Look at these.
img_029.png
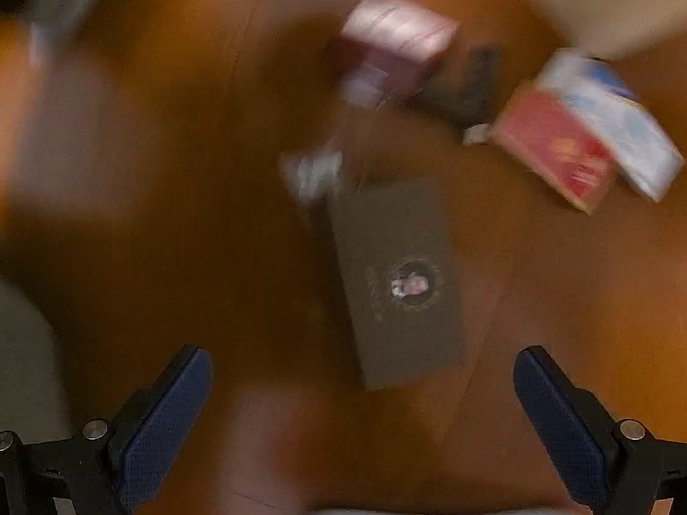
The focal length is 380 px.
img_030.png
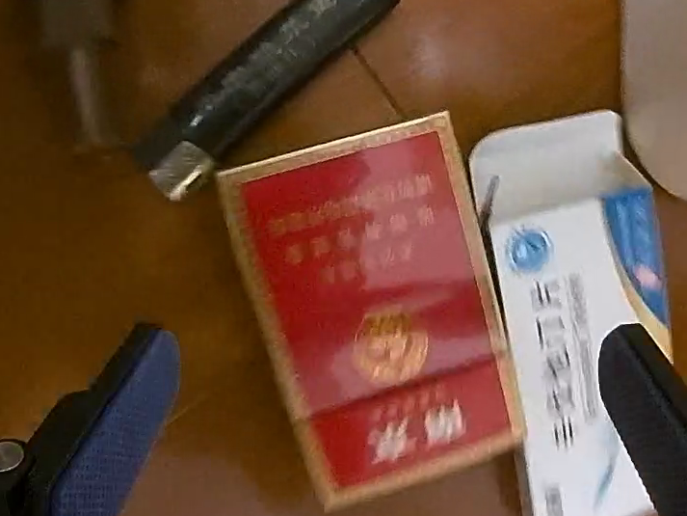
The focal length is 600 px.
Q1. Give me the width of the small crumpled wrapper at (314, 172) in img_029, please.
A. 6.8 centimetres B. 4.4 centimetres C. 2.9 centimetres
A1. B. 4.4 centimetres

